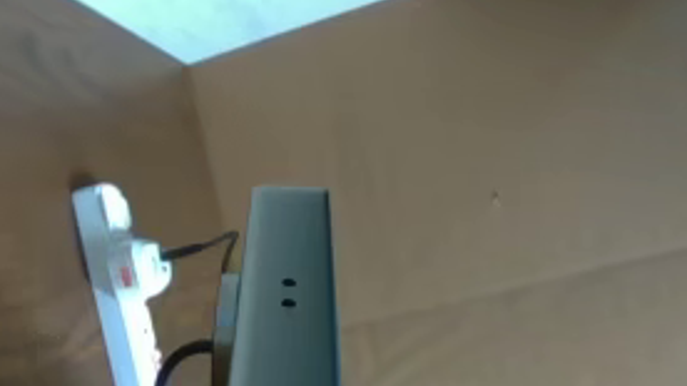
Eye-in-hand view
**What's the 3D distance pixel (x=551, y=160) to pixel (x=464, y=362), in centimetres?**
27.1 centimetres

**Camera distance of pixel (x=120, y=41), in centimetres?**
92.3 centimetres

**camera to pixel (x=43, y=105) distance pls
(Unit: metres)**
0.691 metres

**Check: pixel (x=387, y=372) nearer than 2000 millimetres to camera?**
Yes

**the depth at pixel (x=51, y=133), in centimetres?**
69.0 centimetres

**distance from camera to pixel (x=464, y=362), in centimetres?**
102.3 centimetres

